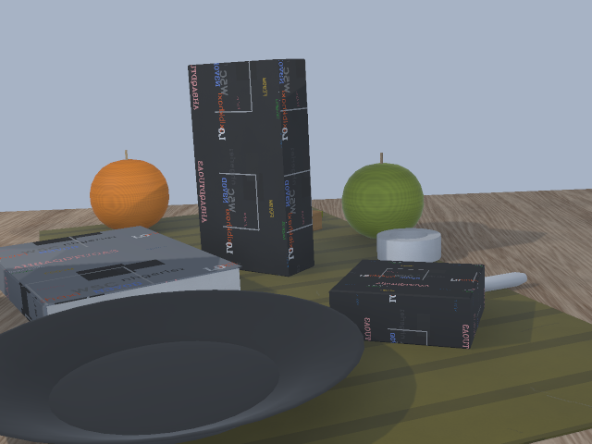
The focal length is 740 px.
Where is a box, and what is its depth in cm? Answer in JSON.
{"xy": [413, 302], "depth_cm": 41.4}
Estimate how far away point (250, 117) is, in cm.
56.6
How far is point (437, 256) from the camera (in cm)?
60.2
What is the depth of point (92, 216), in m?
0.889
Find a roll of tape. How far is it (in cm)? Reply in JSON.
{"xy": [409, 247], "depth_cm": 59.1}
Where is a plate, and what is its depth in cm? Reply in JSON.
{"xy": [169, 365], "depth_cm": 39.5}
